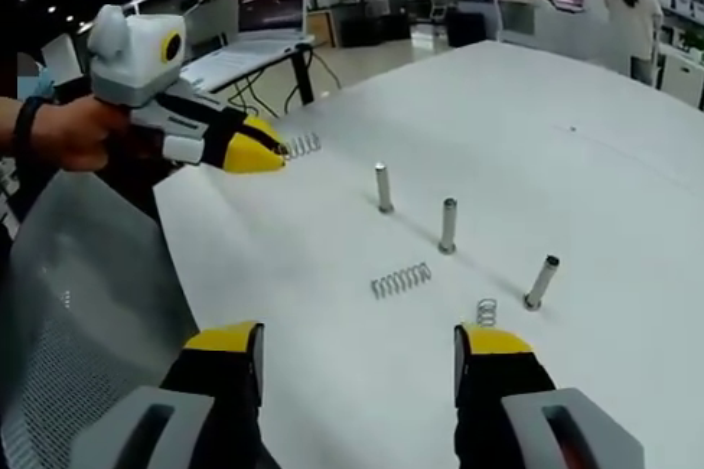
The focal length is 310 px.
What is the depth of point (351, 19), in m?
4.535
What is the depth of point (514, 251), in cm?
26.1
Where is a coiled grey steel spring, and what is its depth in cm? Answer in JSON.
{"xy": [413, 276], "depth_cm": 26.3}
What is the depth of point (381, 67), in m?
3.465
